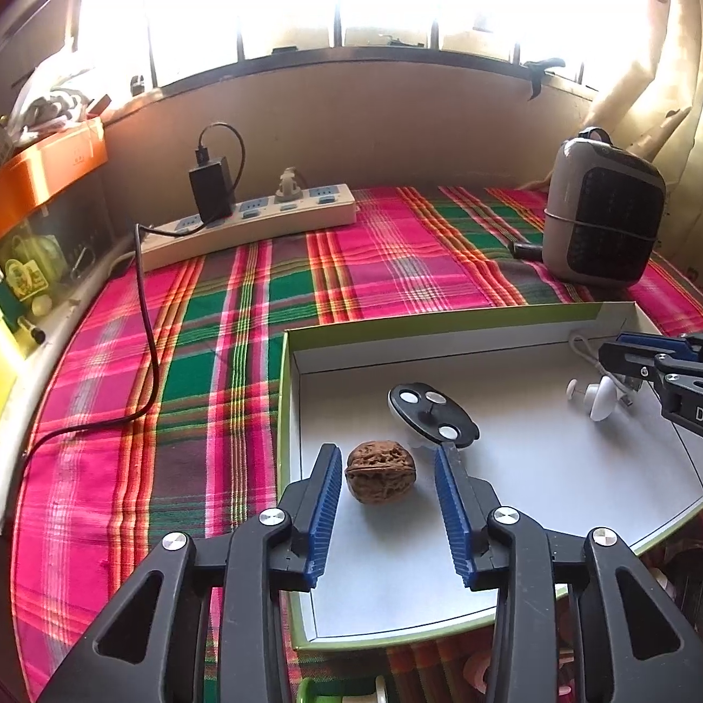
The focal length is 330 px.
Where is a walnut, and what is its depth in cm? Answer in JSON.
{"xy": [382, 479], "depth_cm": 12.9}
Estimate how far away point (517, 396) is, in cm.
18.1
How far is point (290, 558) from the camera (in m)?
0.07
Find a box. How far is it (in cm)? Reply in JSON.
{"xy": [378, 572], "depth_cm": 12.1}
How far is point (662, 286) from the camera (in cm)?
28.6
